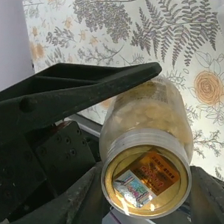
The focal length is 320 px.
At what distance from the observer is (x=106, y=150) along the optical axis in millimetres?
166

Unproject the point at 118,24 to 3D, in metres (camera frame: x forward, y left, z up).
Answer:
(0.459, -0.010, 0.123)

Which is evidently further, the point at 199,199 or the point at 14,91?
the point at 14,91

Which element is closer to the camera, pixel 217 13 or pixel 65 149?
pixel 65 149

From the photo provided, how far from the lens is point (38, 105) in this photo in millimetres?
175

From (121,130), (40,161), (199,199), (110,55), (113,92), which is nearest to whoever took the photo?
(199,199)

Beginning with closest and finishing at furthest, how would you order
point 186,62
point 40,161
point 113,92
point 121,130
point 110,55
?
point 121,130 → point 113,92 → point 40,161 → point 186,62 → point 110,55

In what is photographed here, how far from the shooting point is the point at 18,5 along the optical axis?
770 millimetres

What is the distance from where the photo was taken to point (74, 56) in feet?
1.90

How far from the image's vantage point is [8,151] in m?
0.19

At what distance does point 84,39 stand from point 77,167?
346 mm

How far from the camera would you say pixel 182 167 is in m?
0.13

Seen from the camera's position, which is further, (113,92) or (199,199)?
(113,92)

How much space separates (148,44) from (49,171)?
0.26 meters

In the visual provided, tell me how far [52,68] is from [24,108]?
0.187ft

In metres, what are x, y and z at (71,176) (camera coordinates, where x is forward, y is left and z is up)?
(0.225, 0.027, -0.045)

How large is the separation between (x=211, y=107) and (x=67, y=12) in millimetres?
314

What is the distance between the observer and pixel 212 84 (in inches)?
13.96

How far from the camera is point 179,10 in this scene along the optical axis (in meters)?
0.36

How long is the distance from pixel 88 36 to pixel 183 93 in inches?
8.15

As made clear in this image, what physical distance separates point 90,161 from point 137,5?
0.25m

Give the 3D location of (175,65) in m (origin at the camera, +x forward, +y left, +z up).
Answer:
(0.392, -0.079, 0.057)

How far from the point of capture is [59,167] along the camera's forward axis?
0.22 meters
